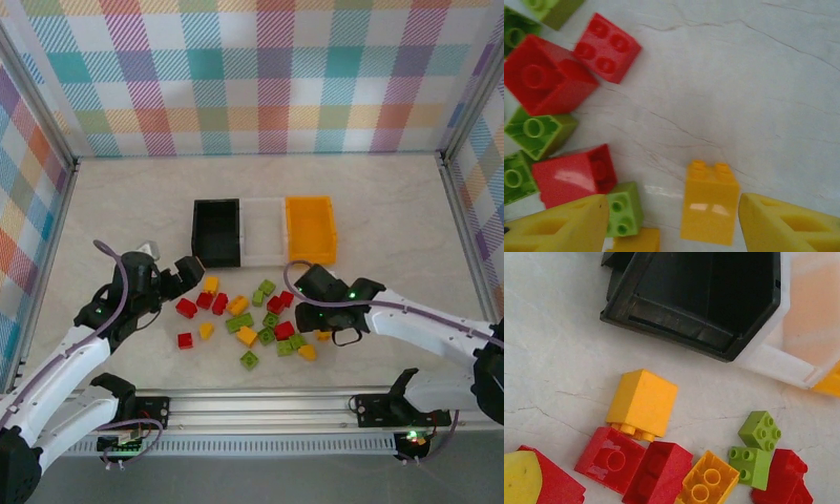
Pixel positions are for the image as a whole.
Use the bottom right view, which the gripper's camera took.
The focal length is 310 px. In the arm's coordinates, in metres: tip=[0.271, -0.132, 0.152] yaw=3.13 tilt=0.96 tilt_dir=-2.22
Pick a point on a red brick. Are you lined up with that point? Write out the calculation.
Red brick: pixel (554, 494)
Where the gripper would land if it went straight down: (553, 450)
Error right in the picture ~ -0.006 m
Error up in the picture ~ -0.021 m
Picture right, in the arm's axes = (cos(yaw), sin(yaw)) = (cos(3.13), sin(3.13)) = (-1.000, 0.012)
Picture up, in the arm's axes = (-sin(yaw), cos(yaw)) = (-0.012, -1.000)
Move = error right * picture right + error up * picture up = -0.006 * (-1.000, 0.012) + (-0.021) * (-0.012, -1.000) = (0.006, 0.021) m
Goal = tip + move = (0.271, -0.132) + (0.006, 0.021) = (0.277, -0.111) m
Length of the move = sqrt(0.006**2 + 0.021**2) = 0.022 m
Lined up (within 0.02 m)? 0.022 >= 0.02, so no
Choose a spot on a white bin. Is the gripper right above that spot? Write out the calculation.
White bin: pixel (814, 320)
Where the gripper would land if it went straight down: (553, 450)
Error right in the picture ~ 0.250 m
Error up in the picture ~ 0.132 m
Picture right, in the arm's axes = (cos(yaw), sin(yaw)) = (cos(3.13), sin(3.13)) = (-1.000, 0.012)
Picture up, in the arm's axes = (-sin(yaw), cos(yaw)) = (-0.012, -1.000)
Move = error right * picture right + error up * picture up = 0.250 * (-1.000, 0.012) + 0.132 * (-0.012, -1.000) = (-0.252, -0.129) m
Goal = tip + move = (0.271, -0.132) + (-0.252, -0.129) = (0.019, -0.261) m
Length of the move = sqrt((-0.252)**2 + (-0.129)**2) = 0.283 m
Lined up (within 0.02 m)? 0.283 >= 0.02, so no
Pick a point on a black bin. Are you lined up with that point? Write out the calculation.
Black bin: pixel (701, 257)
Where the gripper would land if it went straight down: (553, 450)
Error right in the picture ~ 0.119 m
Error up in the picture ~ 0.179 m
Picture right, in the arm's axes = (cos(yaw), sin(yaw)) = (cos(3.13), sin(3.13)) = (-1.000, 0.012)
Picture up, in the arm's axes = (-sin(yaw), cos(yaw)) = (-0.012, -1.000)
Move = error right * picture right + error up * picture up = 0.119 * (-1.000, 0.012) + 0.179 * (-0.012, -1.000) = (-0.121, -0.178) m
Goal = tip + move = (0.271, -0.132) + (-0.121, -0.178) = (0.150, -0.310) m
Length of the move = sqrt((-0.121)**2 + (-0.178)**2) = 0.215 m
Lined up (within 0.02 m)? 0.215 >= 0.02, so no
